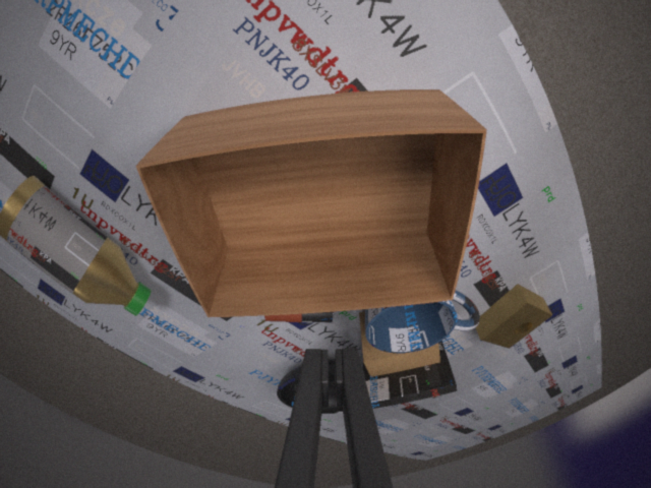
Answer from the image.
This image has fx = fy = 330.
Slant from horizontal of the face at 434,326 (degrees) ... 86
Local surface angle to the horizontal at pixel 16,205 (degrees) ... 56
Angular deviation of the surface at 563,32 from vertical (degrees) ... 90
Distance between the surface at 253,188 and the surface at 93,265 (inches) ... 5.9
